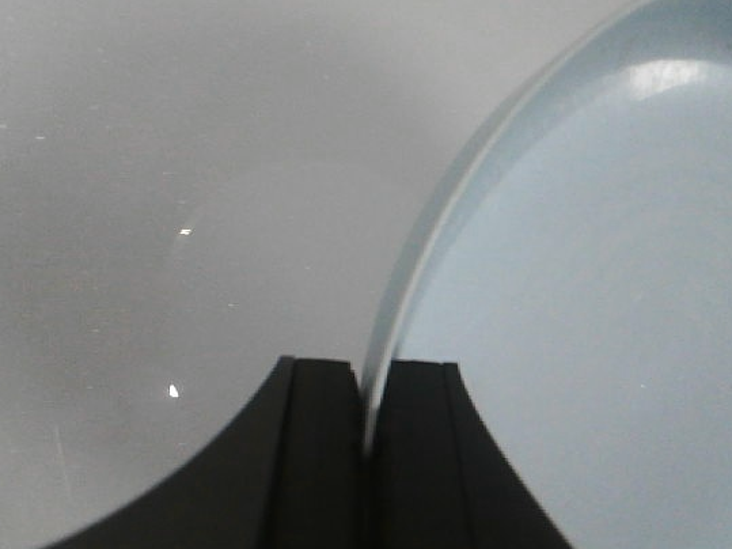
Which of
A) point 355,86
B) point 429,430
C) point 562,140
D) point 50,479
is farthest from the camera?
point 355,86

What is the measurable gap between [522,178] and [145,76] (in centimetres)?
14.2

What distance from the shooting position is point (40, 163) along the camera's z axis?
0.21m

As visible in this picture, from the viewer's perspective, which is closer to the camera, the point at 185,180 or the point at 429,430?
the point at 429,430

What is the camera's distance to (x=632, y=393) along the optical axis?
158 mm

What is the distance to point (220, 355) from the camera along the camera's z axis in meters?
0.23

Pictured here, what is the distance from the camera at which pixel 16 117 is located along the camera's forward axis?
20.5 cm

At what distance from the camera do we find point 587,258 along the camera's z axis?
0.473 feet

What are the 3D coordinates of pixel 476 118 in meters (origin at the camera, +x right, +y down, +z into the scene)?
(0.045, -0.064, 0.271)

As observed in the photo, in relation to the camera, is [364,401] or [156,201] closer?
[364,401]

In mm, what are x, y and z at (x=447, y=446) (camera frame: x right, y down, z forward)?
(11, 23, 90)

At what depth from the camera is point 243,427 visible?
0.09 metres

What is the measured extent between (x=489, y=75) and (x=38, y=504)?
22.5 cm

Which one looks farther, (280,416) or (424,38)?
(424,38)

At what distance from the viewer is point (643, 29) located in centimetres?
13.2

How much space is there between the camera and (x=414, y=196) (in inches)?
10.22

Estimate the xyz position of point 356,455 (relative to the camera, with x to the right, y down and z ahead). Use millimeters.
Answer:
(-1, 24, 89)

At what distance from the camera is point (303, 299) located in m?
0.24

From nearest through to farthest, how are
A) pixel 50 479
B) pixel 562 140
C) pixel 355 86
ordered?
pixel 562 140 → pixel 50 479 → pixel 355 86

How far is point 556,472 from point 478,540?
87 mm

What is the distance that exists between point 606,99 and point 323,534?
106 mm

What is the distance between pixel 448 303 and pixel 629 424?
0.201ft

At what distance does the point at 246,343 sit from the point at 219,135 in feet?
0.24
